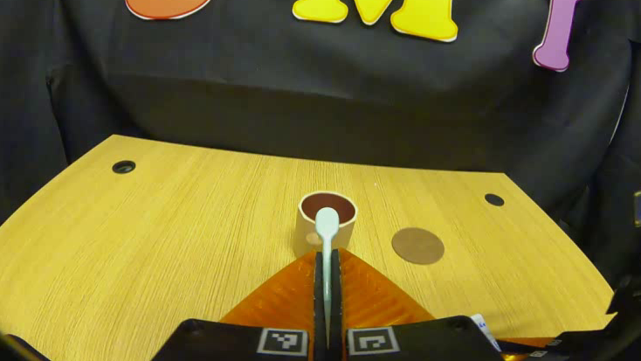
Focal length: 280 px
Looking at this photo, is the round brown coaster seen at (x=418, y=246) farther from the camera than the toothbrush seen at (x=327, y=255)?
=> Yes
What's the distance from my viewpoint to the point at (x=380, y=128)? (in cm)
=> 55.6
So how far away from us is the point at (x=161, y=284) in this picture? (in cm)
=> 27.6
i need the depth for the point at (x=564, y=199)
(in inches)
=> 22.7
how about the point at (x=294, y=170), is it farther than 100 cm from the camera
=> No
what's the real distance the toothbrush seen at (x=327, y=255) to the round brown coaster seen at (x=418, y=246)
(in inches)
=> 11.8
